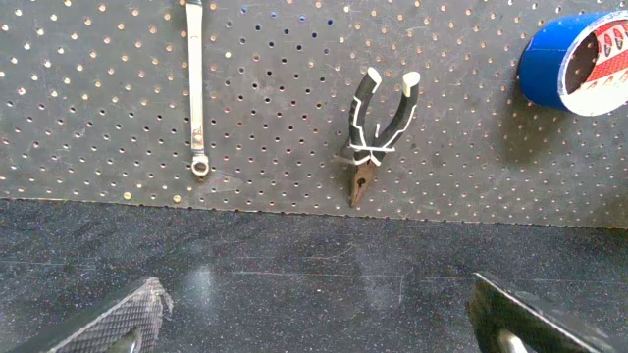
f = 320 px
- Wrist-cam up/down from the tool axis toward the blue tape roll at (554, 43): up
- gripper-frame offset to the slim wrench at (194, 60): left by 116 millimetres; up by 41 millimetres; forward by 224 millimetres
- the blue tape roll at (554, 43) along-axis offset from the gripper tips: 251 millimetres
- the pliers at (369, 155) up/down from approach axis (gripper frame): down by 49 millimetres
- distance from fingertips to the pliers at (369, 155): 238 millimetres
